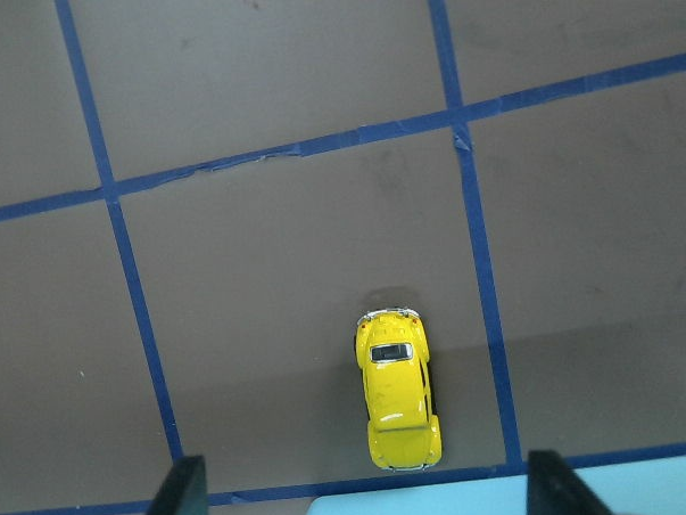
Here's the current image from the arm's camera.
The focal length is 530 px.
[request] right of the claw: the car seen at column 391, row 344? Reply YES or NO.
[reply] YES.
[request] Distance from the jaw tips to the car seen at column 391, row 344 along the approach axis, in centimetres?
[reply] I'd say 16.9 centimetres.
